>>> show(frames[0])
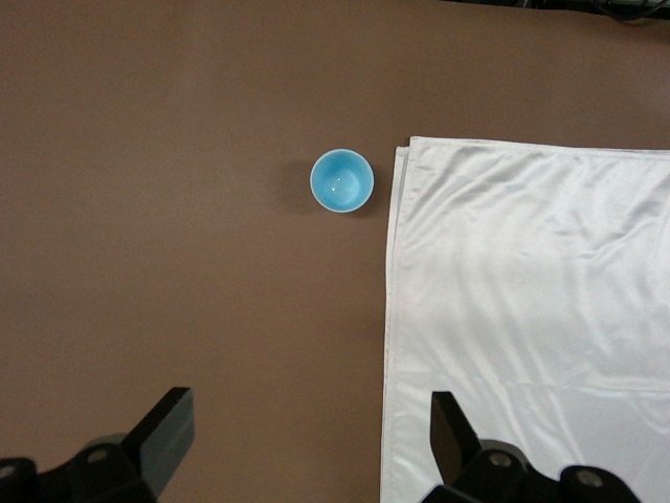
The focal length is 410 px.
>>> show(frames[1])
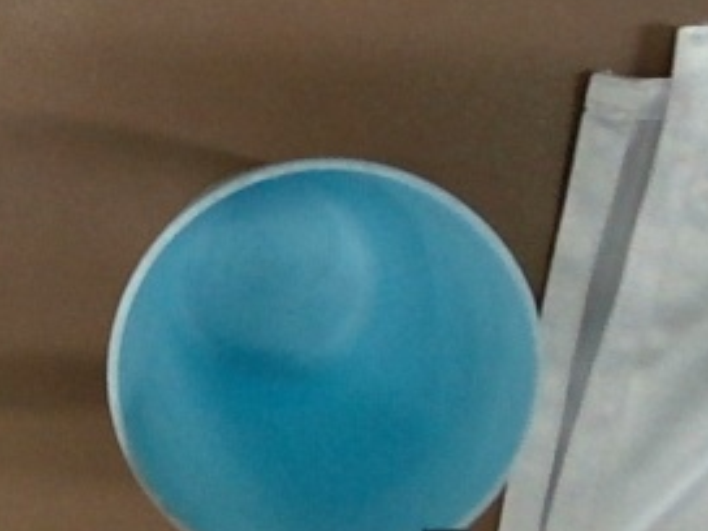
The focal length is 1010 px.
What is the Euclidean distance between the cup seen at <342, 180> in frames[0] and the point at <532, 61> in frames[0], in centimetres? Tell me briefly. About 31.5 cm.
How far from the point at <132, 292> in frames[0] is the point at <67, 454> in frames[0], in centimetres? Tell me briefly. Roughly 26.1 cm.
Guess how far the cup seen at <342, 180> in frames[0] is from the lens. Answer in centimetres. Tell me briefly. Roughly 57.4 cm from the viewpoint.
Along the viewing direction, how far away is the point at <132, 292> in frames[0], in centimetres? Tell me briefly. Roughly 58.4 cm from the viewpoint.
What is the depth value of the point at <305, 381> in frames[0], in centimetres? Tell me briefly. About 59.5 cm.
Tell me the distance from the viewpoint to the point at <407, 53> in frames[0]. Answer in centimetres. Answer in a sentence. That's 56.5 cm.
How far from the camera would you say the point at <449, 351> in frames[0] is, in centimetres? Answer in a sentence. It's 59.3 cm away.
